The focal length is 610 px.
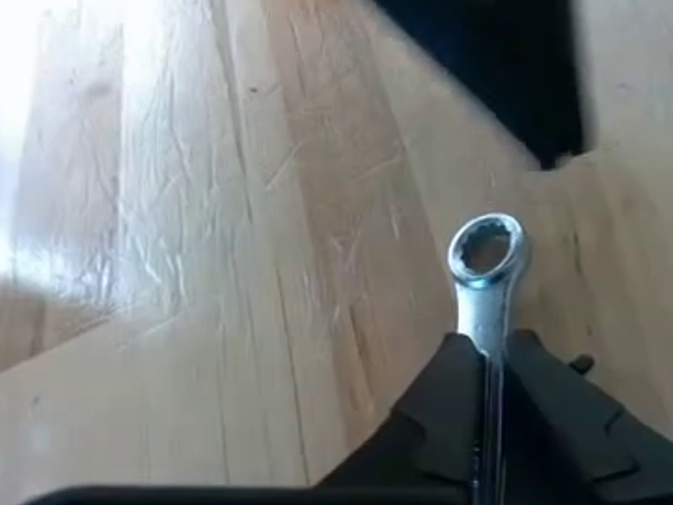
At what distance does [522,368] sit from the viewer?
0.08 metres

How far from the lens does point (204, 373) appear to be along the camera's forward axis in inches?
4.26

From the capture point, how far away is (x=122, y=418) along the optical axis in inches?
4.28

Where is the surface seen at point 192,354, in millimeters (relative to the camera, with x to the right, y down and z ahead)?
(-25, 18, 112)

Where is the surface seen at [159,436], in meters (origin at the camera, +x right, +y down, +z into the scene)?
(-0.028, 0.030, 0.104)

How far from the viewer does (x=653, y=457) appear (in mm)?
58

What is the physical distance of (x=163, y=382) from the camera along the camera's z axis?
11.0 centimetres

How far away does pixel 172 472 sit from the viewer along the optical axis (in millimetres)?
99

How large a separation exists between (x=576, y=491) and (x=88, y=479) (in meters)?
0.08

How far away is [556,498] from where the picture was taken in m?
0.07

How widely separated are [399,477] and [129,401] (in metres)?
0.07

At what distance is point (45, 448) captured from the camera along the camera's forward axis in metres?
0.11

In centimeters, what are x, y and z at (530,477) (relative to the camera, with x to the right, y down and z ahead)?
(2.5, 3.0, 7.6)

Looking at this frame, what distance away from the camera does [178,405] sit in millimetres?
106
